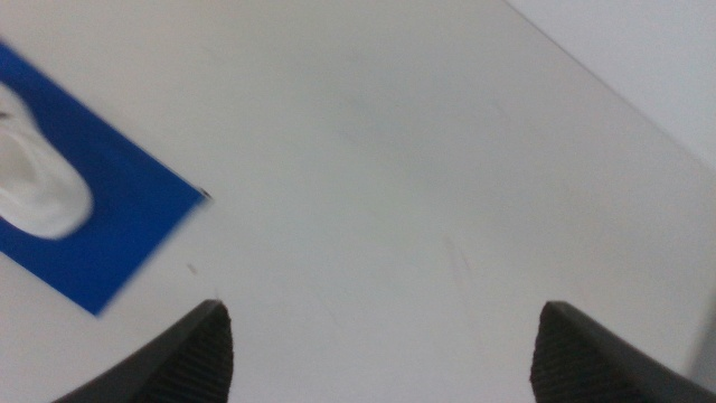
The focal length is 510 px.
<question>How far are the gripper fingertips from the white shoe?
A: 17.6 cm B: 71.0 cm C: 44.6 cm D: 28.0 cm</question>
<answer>D</answer>
